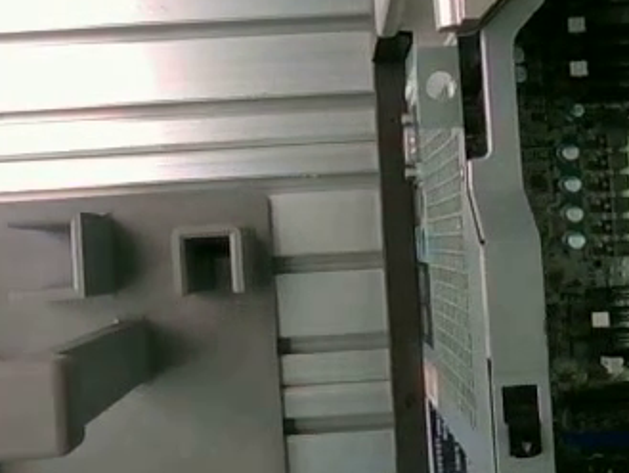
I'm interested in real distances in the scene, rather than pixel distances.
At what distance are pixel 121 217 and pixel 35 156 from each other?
0.177 feet

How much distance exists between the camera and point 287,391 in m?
0.377

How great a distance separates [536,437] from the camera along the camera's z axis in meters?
0.206

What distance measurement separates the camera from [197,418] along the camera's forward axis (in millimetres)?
372

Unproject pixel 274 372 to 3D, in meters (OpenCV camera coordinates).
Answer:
(-0.019, 0.066, 0.372)

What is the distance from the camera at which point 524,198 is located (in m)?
0.216

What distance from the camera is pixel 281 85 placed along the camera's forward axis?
1.242 feet

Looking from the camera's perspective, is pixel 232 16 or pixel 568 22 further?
pixel 232 16

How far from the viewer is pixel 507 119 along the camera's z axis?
22.2 centimetres

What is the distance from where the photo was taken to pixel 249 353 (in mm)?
373

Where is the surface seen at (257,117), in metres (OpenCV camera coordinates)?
(-0.028, -0.059, 0.379)

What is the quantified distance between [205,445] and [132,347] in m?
0.063

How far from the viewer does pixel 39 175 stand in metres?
0.380

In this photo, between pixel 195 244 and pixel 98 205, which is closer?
pixel 195 244

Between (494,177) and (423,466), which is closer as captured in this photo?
(494,177)

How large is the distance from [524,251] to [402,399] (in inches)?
6.70

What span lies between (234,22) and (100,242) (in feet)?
0.416

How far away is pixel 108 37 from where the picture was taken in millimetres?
381

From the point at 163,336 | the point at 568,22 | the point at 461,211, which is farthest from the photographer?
the point at 163,336

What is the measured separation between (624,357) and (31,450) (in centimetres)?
25.8

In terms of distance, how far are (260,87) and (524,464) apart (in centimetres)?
23.5

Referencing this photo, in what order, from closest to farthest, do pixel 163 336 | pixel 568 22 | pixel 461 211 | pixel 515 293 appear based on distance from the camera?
pixel 515 293 → pixel 461 211 → pixel 568 22 → pixel 163 336

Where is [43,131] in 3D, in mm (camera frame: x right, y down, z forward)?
(-135, -52, 380)
